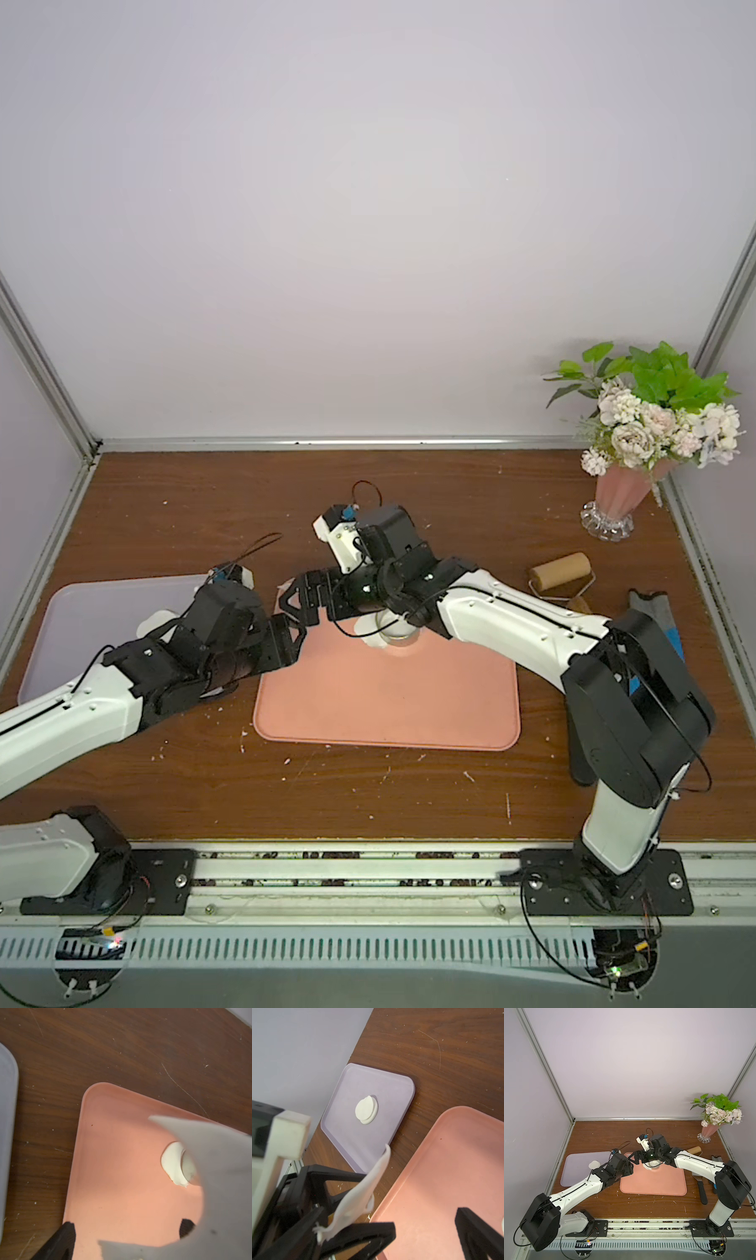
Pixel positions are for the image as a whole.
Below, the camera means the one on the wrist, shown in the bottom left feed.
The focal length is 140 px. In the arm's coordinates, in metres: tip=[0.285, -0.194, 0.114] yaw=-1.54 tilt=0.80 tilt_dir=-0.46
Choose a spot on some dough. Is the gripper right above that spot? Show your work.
Dough: pixel (172, 1160)
Going straight down, the gripper lands at: (88, 1201)
Gap right in the picture ≈ 0.137 m
Gap up in the picture ≈ 0.052 m
Picture right, in the arm's axes = (cos(yaw), sin(yaw)) = (cos(-1.54), sin(-1.54)) = (0.031, -1.000)
Picture up, in the arm's axes = (-sin(yaw), cos(yaw)) = (1.000, 0.031)
Move = gap right × picture right + gap up × picture up = 0.137 × (0.031, -1.000) + 0.052 × (1.000, 0.031) = (0.056, -0.135) m
Goal = tip + move = (0.285, -0.194) + (0.056, -0.135) = (0.341, -0.329) m
Distance to move = √(0.056² + (-0.135)²) = 0.146 m
Lined up (within 0.02 m)? 0.146 ≥ 0.02, so no
